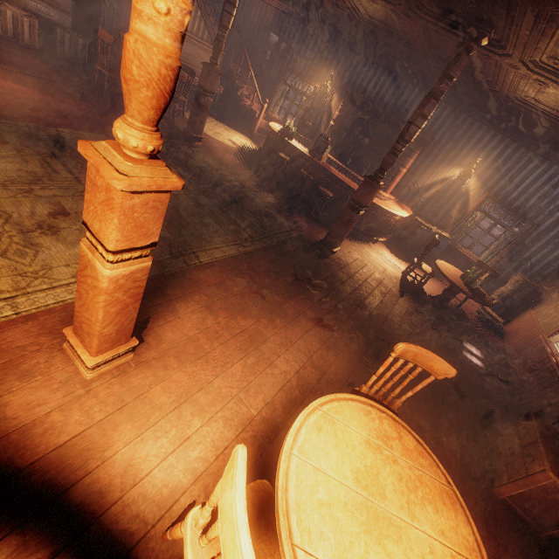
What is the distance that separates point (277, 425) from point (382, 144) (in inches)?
368

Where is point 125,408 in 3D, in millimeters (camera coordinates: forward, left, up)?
(2076, 1145, -957)

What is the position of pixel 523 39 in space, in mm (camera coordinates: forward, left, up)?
(3500, -3057, 3002)

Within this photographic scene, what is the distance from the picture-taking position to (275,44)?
33.3 ft

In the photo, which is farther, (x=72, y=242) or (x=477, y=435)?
(x=477, y=435)

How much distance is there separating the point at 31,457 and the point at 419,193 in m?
10.2

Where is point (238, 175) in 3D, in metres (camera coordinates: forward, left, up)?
(6.85, 1.00, 2.56)

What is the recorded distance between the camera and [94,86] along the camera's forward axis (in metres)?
6.54

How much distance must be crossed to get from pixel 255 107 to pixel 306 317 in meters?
9.96

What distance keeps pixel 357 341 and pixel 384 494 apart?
2.50 meters

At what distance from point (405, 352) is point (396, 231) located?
26.5 ft

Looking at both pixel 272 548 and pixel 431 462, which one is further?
pixel 431 462

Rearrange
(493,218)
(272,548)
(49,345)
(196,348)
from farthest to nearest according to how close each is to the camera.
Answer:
(493,218) → (196,348) → (49,345) → (272,548)

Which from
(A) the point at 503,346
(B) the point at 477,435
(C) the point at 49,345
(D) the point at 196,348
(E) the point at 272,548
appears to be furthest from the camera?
(A) the point at 503,346

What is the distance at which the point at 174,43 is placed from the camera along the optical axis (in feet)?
3.58

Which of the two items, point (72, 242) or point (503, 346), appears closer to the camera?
point (72, 242)

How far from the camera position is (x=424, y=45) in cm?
561

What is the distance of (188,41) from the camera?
838 centimetres

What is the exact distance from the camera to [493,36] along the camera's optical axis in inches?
151

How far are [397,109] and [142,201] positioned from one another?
385 inches

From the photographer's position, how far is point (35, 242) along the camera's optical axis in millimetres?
2727

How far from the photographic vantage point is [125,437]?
195 cm

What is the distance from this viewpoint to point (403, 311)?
5.52m
